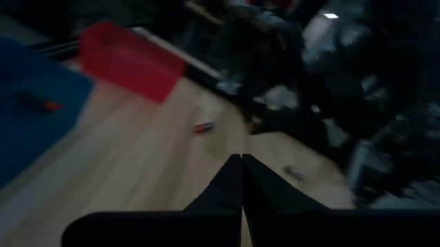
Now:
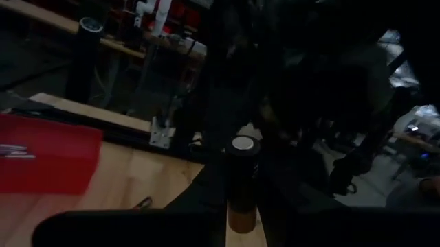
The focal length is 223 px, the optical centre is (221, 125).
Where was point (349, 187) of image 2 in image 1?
[407, 191]
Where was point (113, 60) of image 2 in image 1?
[192, 23]
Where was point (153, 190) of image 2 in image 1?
[215, 121]
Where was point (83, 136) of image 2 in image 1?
[169, 60]
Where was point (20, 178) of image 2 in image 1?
[125, 75]
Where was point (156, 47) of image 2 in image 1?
[234, 16]
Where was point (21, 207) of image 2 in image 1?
[122, 96]
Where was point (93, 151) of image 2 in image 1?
[175, 73]
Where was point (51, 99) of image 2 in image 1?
[146, 33]
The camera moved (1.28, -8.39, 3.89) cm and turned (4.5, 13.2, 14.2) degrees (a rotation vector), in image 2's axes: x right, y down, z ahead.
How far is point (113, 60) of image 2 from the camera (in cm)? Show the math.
Match in image 1: (192, 23)
Lens distortion: small
Without the rotation = (192, 23) rotated by (-4.5, -13.2, -14.2) degrees = (116, 54)
Parallax in y = 54 - 60 = -6 px, too small to triangulate
Depth by eye ≈ 278.0 cm
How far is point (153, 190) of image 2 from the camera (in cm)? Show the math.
Match in image 1: (215, 121)
Lens distortion: small
Without the rotation = (215, 121) rotated by (-4.5, -13.2, -14.2) degrees = (164, 147)
Parallax in y = 147 - 190 = -43 px
Pixels from centre = 147 - 125 = 22 px
Depth = (focal length * move down - pixels from centre * move ahead) / parallax = (223 * (-8.39) - 22 * 3.89) / (-43) = (-1870.97 - 85.58) / (-43) = -1956.55 / (-43) = 45.5 cm
